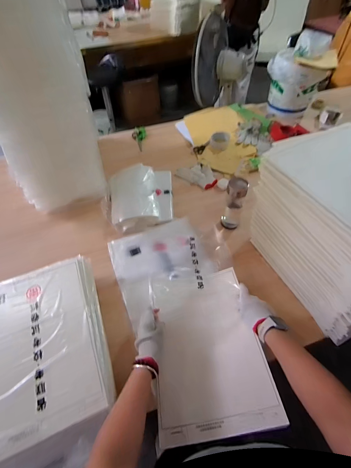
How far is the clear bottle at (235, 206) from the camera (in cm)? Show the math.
Edge pixels: (240, 177), (227, 229)
Physical span parallel to the image plane ≈ 18.0 cm
Span in the image = √((240 − 227)² + (229 − 177)²) = 54 px
Focal length ≈ 240 px
Distance from the camera = focal length × physical span / span in the image = 240 × 18.0 / 54 = 80.0 cm
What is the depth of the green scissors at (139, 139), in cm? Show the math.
Edge pixels: (144, 128), (138, 148)
Physical span parallel to the image plane ≈ 10.8 cm
Span in the image = √((144 − 138)² + (148 − 128)²) = 21 px
Distance from the camera = focal length × physical span / span in the image = 240 × 10.8 / 21 = 123.4 cm
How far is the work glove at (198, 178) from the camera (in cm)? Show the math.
Edge pixels: (177, 169), (214, 186)
Physical span parallel to the image plane ≈ 17.2 cm
Span in the image = √((214 − 177)² + (186 − 169)²) = 41 px
Distance from the camera = focal length × physical span / span in the image = 240 × 17.2 / 41 = 100.7 cm
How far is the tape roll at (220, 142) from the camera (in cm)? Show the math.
Edge pixels: (209, 141), (230, 141)
Physical span parallel to the image plane ≈ 9.7 cm
Span in the image = 230 − 209 = 21 px
Distance from the camera = focal length × physical span / span in the image = 240 × 9.7 / 21 = 110.9 cm
